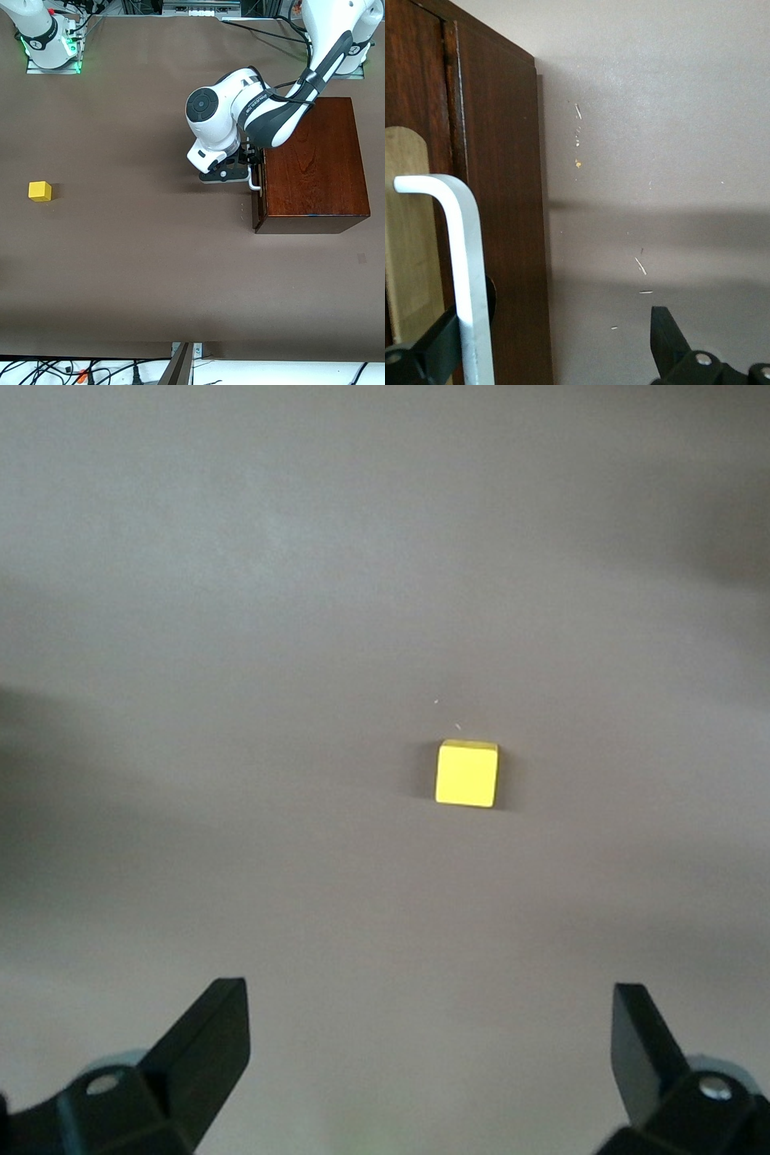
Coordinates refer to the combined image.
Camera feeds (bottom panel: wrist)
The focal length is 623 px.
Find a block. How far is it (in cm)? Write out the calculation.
Position in the image: (467, 773)
Opposite edges: (464, 804), (468, 742)
Span in the image = sqrt((468 - 464)**2 + (804 - 742)**2) = 62 px
True span ~ 5.4 cm
Depth = focal length * true span / span in the image = 623 * 5.4 / 62 = 54.3 cm
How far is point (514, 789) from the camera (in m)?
0.577
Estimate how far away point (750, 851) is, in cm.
58.0
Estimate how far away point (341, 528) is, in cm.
54.1
